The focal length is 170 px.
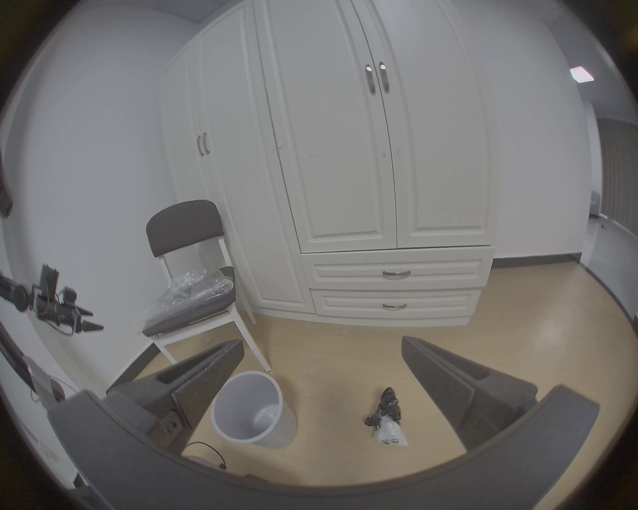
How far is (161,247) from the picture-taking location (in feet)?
2.12

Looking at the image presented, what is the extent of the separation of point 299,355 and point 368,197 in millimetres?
764

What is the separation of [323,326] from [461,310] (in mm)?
709

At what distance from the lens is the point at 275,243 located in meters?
0.78

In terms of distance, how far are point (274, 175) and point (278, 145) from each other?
0.389 feet

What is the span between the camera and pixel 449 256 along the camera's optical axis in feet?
1.81

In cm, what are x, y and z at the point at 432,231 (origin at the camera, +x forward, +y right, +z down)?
(55.3, 41.1, -8.7)

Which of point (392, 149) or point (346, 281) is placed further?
point (346, 281)

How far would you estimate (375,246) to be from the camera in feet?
2.11

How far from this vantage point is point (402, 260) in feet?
2.02

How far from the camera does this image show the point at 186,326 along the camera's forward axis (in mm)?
484

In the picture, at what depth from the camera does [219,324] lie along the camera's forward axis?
0.54 m

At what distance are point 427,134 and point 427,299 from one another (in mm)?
641

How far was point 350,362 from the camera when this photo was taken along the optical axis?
68.5cm

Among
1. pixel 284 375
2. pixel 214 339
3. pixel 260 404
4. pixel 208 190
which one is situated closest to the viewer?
pixel 260 404

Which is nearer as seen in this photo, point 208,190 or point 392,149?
point 392,149

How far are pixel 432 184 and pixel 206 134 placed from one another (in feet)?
3.22

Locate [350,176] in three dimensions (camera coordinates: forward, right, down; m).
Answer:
(0.559, 0.108, -0.273)

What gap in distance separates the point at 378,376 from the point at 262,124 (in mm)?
1102

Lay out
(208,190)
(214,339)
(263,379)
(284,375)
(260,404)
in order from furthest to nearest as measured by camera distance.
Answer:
(214,339), (208,190), (284,375), (260,404), (263,379)

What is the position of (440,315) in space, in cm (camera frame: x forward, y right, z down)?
(68.2, 56.8, 27.8)

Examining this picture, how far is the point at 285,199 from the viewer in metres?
0.67

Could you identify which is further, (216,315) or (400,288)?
(400,288)
